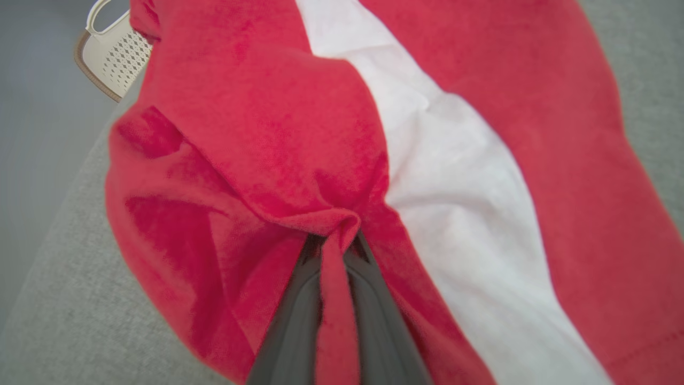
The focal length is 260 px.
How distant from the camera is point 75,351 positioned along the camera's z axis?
0.313ft

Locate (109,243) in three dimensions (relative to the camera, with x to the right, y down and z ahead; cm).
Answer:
(-9.8, 1.6, 10.7)

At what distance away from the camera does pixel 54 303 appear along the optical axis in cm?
10.2

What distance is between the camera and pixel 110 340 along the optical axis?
0.095 meters

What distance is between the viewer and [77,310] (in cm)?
10.0

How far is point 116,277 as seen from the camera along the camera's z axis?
0.101 meters

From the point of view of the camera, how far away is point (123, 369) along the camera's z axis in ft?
0.300

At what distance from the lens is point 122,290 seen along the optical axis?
10.0cm

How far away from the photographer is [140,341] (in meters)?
0.094

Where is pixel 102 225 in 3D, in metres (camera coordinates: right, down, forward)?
(-0.104, 0.009, 0.109)

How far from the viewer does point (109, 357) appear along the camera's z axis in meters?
0.093

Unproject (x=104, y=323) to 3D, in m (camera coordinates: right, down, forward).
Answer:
(-0.092, 0.046, 0.097)
